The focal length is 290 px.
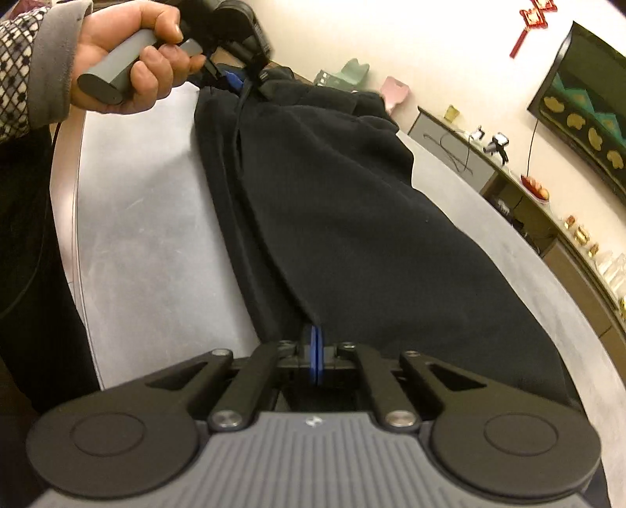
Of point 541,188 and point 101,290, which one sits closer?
point 101,290

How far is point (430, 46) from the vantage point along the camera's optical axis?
1.501 metres

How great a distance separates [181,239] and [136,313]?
64 millimetres

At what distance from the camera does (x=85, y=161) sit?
0.651ft

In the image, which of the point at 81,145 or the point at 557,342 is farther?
the point at 557,342

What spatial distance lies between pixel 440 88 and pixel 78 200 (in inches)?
83.42

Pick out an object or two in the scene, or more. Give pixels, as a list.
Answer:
- black trousers [352,219]

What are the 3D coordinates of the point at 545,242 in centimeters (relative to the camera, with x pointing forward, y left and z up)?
(126.6, -128.7, 14.7)

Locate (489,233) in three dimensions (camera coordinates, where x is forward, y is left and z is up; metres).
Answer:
(0.414, -0.280, 0.058)

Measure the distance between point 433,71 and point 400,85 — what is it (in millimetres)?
286

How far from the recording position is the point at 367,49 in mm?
1857

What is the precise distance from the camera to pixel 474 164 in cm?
133.5

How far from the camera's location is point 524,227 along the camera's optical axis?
1.375 meters

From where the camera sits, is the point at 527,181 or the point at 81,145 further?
the point at 527,181

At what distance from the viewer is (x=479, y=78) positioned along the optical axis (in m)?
1.357

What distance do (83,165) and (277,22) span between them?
352.9cm

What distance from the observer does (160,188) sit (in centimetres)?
20.9

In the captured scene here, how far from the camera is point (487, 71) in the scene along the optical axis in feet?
4.263
